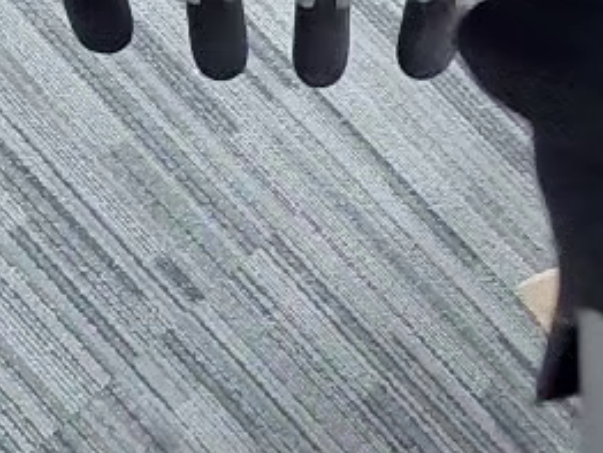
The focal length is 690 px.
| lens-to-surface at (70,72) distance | 0.58 meters |
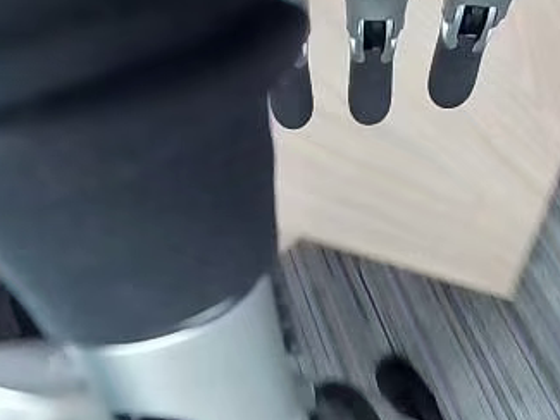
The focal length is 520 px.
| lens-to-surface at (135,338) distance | 0.09 meters |
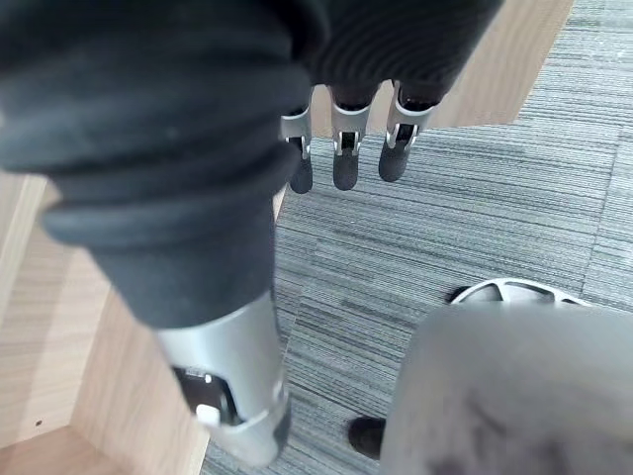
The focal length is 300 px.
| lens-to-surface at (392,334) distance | 0.58 meters |
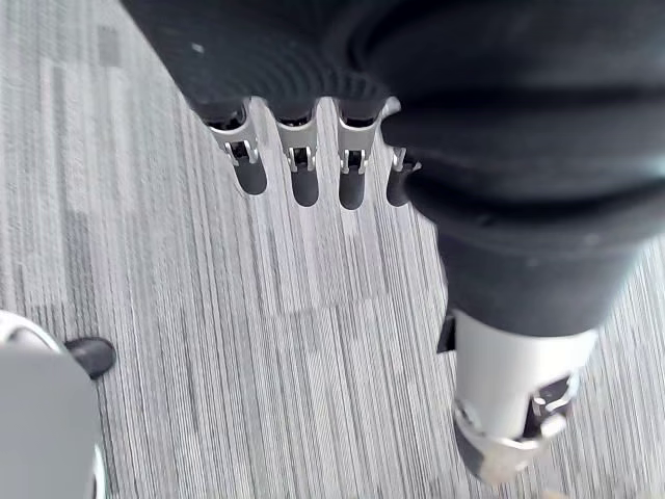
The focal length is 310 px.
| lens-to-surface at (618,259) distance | 0.06 meters |
